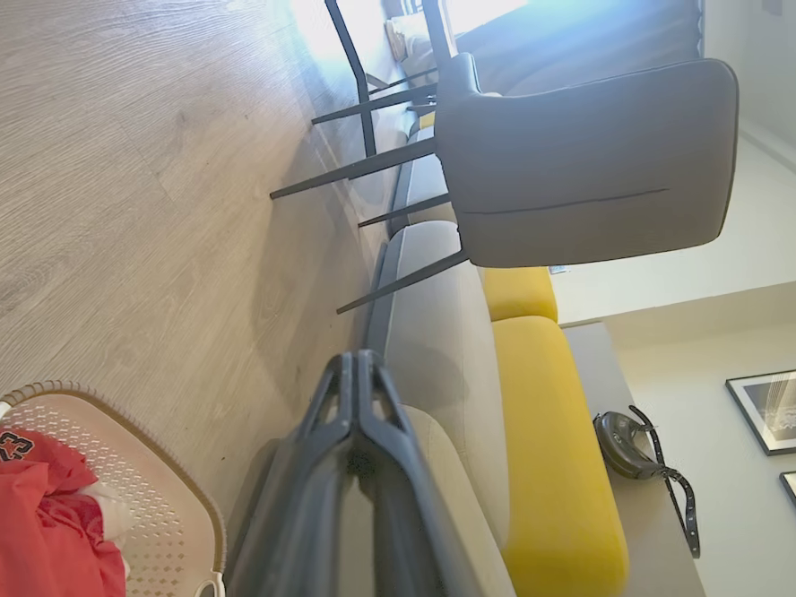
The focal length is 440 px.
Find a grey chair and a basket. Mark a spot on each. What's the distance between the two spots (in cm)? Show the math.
Grey chair: pixel (584, 162), depth: about 86.6 cm
Basket: pixel (171, 539), depth: about 47.3 cm
Gap across the image: about 84.4 cm
Depth gap = 86.6 - 47.3 = 39.3 cm
Distance = sqrt(gap across the image^2 + depth gap^2) = sqrt(84.4^2 + 39.3^2) = 93.1 cm
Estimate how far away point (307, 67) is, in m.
1.44
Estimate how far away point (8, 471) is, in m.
0.36
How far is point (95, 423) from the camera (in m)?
0.40
